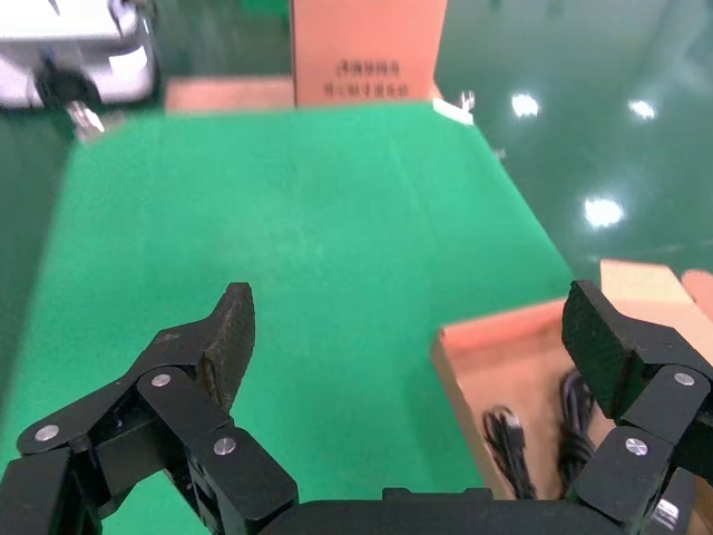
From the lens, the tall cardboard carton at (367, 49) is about 136.6 cm away.
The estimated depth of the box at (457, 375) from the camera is 44.5 cm.
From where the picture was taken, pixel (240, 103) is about 206.4 cm away.
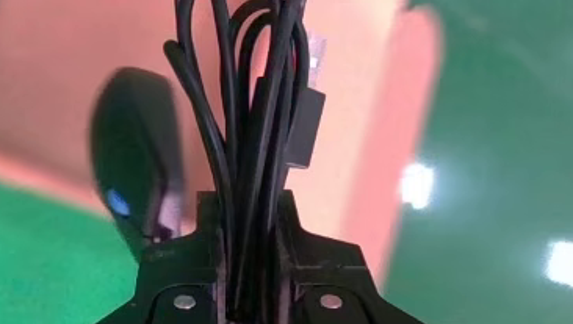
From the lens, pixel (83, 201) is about 42.7 cm away.
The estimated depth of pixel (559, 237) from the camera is 74.6 cm.
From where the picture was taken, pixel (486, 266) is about 67.5 cm away.
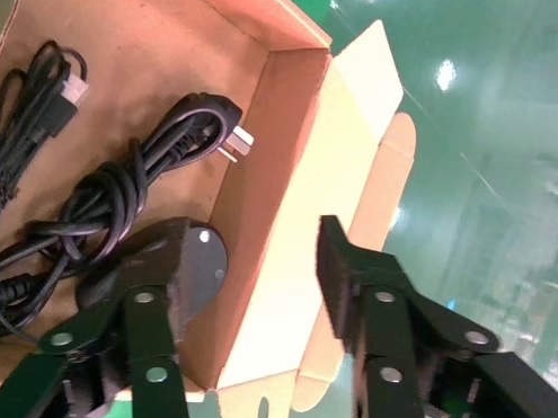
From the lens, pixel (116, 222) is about 25.6 cm away.
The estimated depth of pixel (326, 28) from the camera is 40.0 cm.
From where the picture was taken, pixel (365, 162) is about 47.2 cm away.
